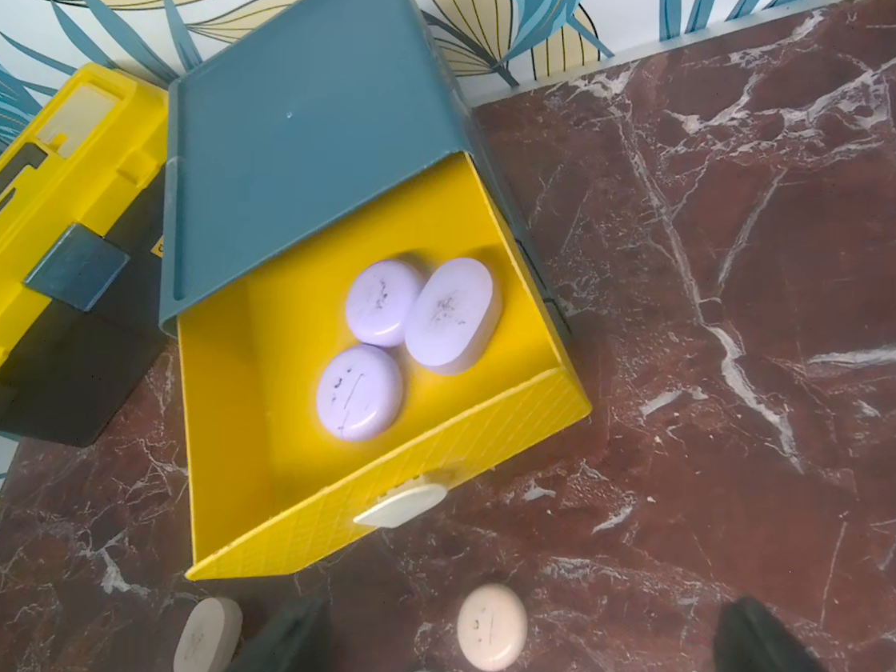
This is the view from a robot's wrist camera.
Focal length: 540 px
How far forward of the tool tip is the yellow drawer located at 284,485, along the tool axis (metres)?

About 0.166 m.

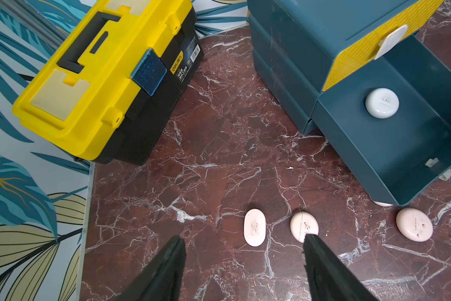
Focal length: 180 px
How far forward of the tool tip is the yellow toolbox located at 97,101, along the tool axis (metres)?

About 0.218 m.

